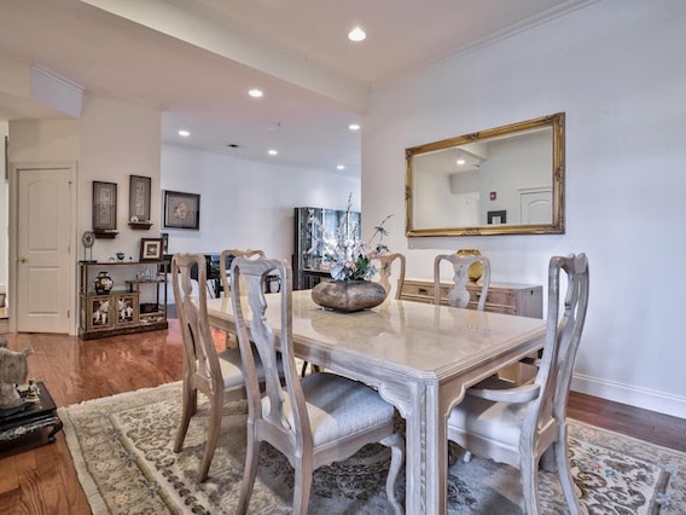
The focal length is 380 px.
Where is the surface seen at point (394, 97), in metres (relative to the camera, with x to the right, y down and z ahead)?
(0.56, -1.74, 4.19)

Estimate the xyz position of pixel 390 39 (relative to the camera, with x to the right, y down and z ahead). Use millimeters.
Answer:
(420, -1929, 3404)

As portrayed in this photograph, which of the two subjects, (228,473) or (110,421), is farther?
(110,421)

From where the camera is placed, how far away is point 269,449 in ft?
6.59

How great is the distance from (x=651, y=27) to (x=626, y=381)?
2424mm

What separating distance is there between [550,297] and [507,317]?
31.7 inches

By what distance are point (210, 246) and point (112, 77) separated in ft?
12.0

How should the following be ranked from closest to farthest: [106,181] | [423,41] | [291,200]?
[423,41] < [106,181] < [291,200]

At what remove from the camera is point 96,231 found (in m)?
4.51

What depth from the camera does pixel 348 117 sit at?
522 cm

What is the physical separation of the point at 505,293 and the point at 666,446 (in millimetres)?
1219

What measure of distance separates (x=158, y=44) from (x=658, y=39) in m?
3.75

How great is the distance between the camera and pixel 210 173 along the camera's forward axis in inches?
285

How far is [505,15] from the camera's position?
10.0ft

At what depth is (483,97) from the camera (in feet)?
11.4

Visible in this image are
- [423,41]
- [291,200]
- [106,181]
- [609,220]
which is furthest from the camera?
[291,200]

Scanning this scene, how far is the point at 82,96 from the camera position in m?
4.33

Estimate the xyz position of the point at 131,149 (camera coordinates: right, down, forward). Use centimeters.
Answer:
(-266, -135, 477)

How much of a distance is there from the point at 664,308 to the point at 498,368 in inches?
77.9

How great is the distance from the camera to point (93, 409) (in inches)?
96.6

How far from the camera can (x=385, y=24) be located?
318 cm

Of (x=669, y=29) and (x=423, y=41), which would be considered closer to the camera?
(x=669, y=29)

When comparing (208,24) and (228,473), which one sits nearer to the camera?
(228,473)
